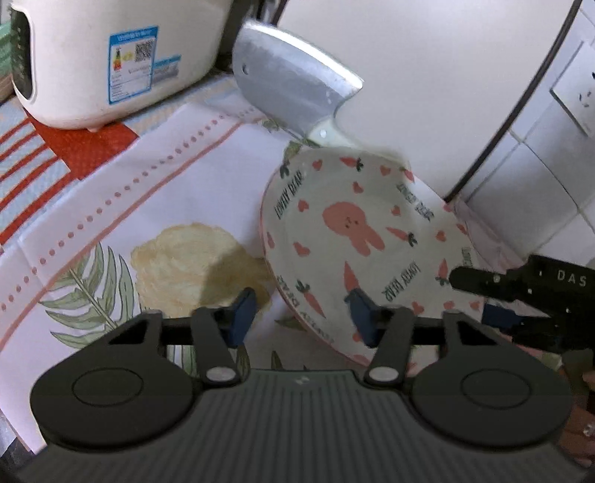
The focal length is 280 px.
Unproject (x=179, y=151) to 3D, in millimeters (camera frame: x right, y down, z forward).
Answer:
(-102, -66, 215)

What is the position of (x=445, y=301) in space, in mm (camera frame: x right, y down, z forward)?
(124, 61, 207)

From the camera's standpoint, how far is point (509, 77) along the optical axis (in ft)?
0.611

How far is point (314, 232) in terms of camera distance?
212mm

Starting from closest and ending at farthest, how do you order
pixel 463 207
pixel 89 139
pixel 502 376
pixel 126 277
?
pixel 502 376 → pixel 126 277 → pixel 89 139 → pixel 463 207

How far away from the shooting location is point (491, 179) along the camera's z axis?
0.981 feet

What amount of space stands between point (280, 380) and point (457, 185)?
292 mm

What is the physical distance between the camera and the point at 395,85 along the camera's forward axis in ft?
0.803

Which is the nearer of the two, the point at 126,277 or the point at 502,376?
the point at 502,376

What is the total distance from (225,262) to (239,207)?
4.8 cm

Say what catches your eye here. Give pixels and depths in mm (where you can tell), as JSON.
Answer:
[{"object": "white deep plate", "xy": [357, 230], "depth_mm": 228}, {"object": "white rice cooker", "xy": [93, 55], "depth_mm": 132}, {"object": "flowered tablecloth", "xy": [149, 178], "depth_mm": 190}, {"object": "cleaver", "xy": [290, 77], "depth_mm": 269}, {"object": "large white dark-rimmed panel", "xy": [427, 74], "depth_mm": 225}, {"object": "socket", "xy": [580, 97]}]

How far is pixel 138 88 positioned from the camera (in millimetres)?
193

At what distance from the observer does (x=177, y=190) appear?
0.638ft

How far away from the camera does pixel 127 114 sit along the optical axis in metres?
0.221

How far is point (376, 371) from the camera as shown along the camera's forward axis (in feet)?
0.198

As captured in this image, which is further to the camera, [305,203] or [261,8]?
[261,8]

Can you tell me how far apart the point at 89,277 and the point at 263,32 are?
29.2 cm

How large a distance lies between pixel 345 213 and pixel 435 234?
0.096m
